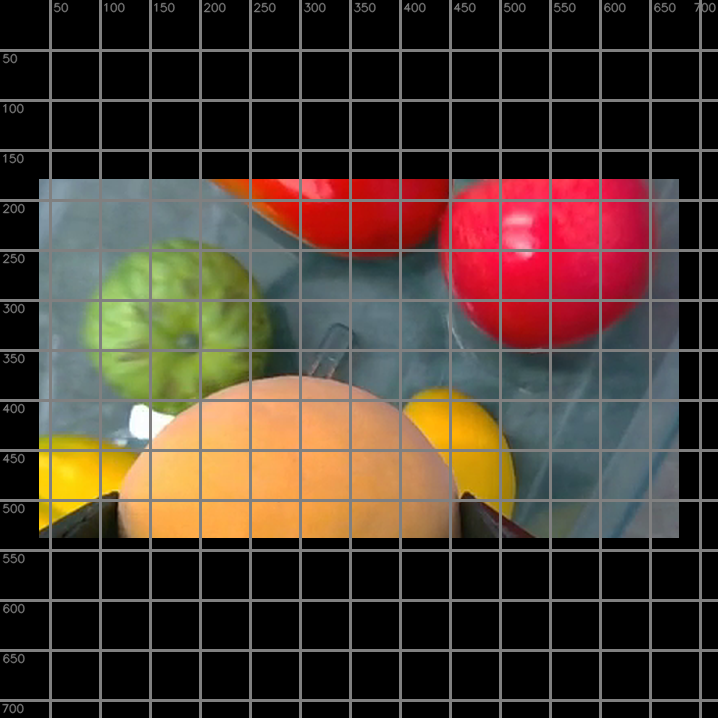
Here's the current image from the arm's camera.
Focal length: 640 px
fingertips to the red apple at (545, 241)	136 millimeters.
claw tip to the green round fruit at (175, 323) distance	127 millimeters.
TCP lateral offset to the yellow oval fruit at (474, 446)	Right 66 millimeters.
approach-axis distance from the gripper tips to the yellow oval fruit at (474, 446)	70 millimeters.
